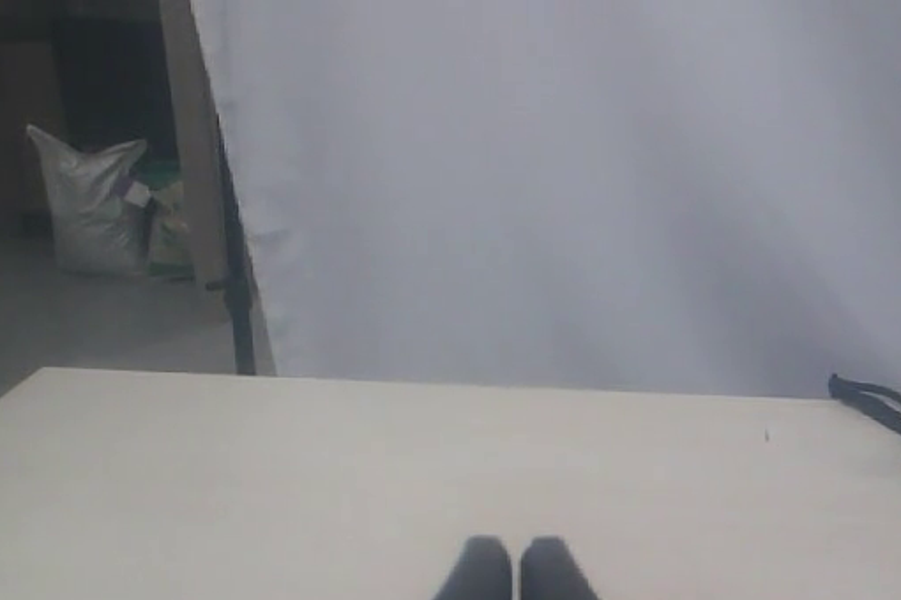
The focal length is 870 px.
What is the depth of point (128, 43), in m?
3.149
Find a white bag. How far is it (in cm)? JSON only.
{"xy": [99, 228], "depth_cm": 306.7}
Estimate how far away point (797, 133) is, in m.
0.906
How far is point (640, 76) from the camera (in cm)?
89.2
